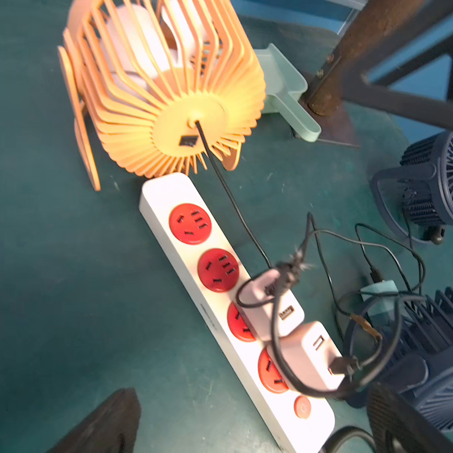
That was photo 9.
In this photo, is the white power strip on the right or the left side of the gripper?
right
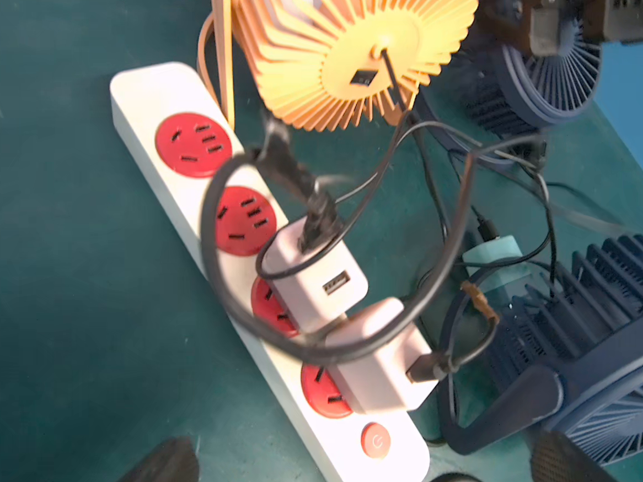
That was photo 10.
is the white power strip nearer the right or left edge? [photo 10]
left
